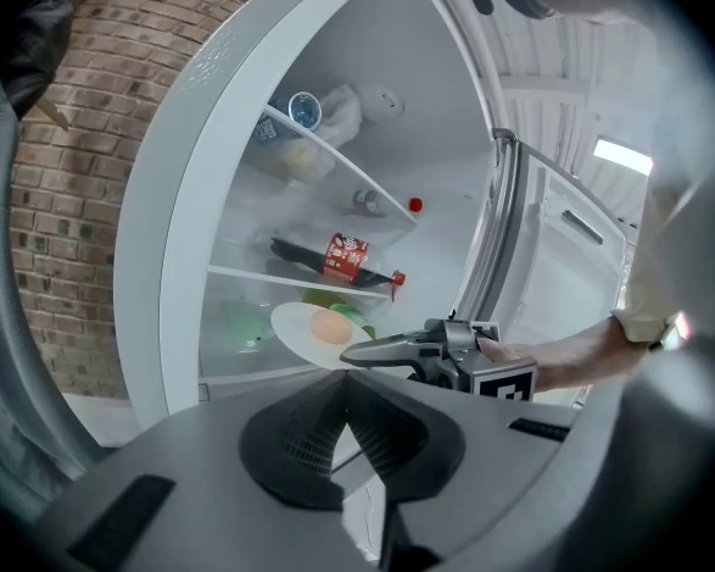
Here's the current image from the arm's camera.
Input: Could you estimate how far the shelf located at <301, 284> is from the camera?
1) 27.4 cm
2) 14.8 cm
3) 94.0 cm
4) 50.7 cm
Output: 1
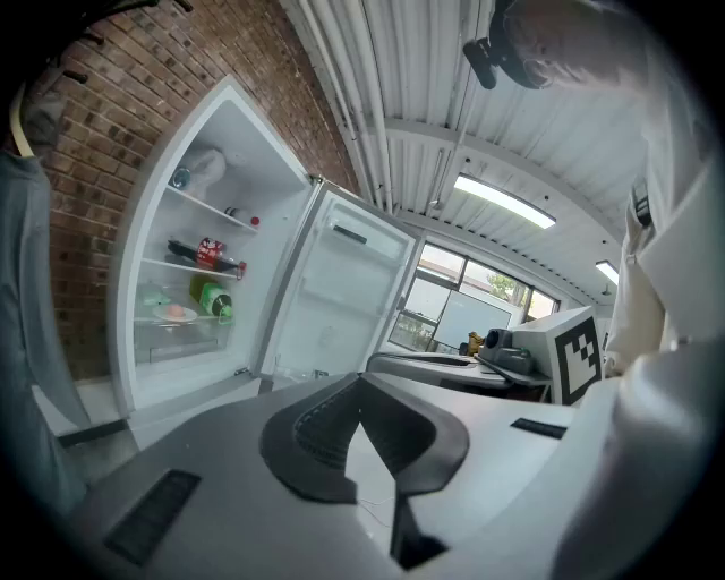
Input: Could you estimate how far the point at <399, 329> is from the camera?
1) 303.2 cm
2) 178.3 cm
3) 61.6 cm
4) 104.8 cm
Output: 1
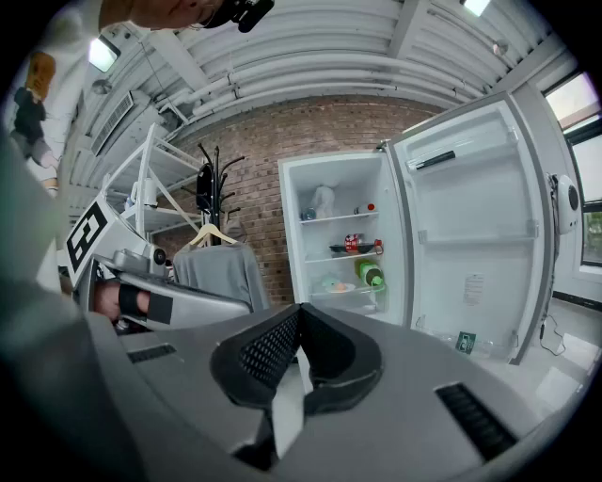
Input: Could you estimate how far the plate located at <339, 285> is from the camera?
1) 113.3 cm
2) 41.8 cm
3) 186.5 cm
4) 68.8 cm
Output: 4
